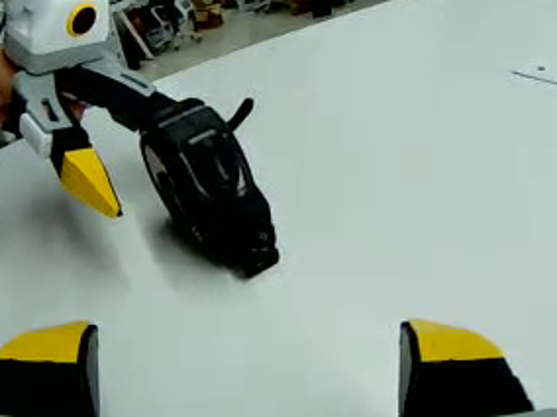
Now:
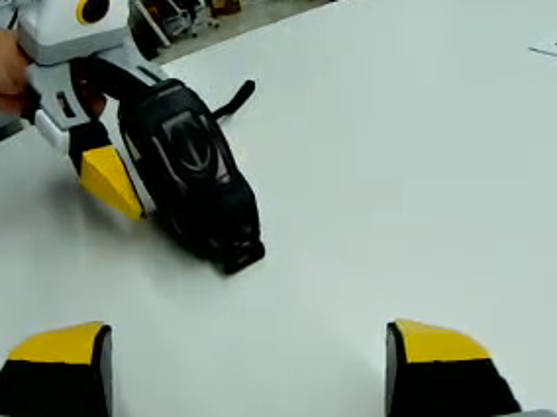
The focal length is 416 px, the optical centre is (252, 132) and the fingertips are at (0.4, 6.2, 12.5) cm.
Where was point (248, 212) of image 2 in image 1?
[263, 220]
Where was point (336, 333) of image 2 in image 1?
[344, 337]
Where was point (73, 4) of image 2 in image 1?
[63, 17]
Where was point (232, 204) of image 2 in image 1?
[248, 213]
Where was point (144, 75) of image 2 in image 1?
[131, 82]
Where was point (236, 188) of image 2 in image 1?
[252, 199]
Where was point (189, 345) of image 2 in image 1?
[209, 344]
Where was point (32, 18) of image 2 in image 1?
[23, 29]
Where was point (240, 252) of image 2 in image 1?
[258, 258]
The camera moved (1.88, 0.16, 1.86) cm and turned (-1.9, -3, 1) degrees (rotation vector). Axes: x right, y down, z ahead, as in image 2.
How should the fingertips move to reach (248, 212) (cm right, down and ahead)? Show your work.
Match in image 1: (263, 220)
Lens distortion: small
With the camera's turn undone = (263, 220) rotated by (1.9, 3, -1) degrees = (286, 206)
Disparity in x = 286 - 248 = 38 px
Pixels from centre = 286 - 252 = 34 px
Depth = (focal length · move right - pixels from centre · move ahead) / disparity = (416 · 1.88 - 34 · 1.86) / 38 = (782.08 - 63.24) / 38 = 718.84 / 38 = 18.9 cm
Right of the camera = (x - centre x) · depth / focal length = (248 - 252) · 18.9 / 416 = -0.2 cm
Down from the camera = (y - centre y) · depth / focal length = (212 - 132) · 18.9 / 416 = 3.6 cm
From the fingertips = (right, down, depth) - fingertips = (-0.2, 3.6, 18.9) - (0.4, 6.2, 12.5) = (-0.6, -2.6, 6.4) cm
Between the fingers? no
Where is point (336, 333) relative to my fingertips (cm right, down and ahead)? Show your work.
Match in image 1: (344, 337)
Lens distortion: too large to triangulate
Estimated depth ≈ 15.2 cm
Right of the camera ≈ 3.4 cm
Down from the camera ≈ 8.2 cm
From the fingertips = (right, down, depth) - fingertips = (3.4, 8.2, 15.2) - (0.4, 6.2, 12.5) = (3.0, 2.0, 2.7) cm
Between the fingers? no
